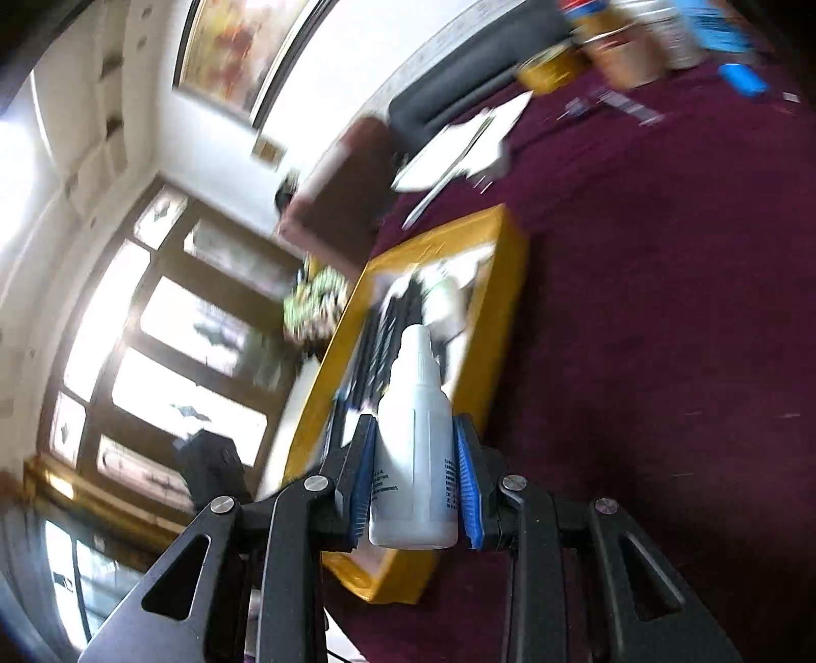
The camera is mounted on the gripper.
What does the white dropper bottle measure across? (Unit: cm) Reply in plain English.
Answer: I'd estimate 2.6 cm.
Tell me the distance from the viewpoint to the white dropper bottle. (Unit: cm) Reply in plain English.
Answer: About 8.8 cm from the camera.
Guess how far the maroon cloth @ (658, 381) is from the lens. (Unit: cm) Reply in plain English.
Answer: The depth is 12.4 cm.
